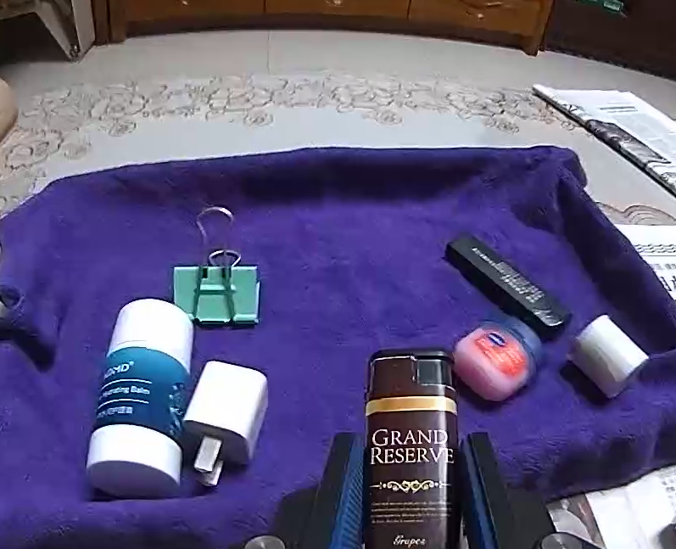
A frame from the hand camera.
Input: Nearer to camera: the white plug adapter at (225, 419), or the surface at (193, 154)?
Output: The white plug adapter at (225, 419)
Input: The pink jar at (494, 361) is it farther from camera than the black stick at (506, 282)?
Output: No
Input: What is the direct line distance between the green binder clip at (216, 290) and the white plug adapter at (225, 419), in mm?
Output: Around 79 millimetres
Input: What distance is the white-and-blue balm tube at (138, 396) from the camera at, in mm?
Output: Around 176 millimetres
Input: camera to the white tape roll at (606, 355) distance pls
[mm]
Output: Around 218 millimetres
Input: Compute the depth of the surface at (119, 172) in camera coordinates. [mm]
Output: Around 284 millimetres
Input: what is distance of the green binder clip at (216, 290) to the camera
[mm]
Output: Around 244 millimetres
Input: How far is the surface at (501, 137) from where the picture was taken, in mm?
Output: Around 432 millimetres
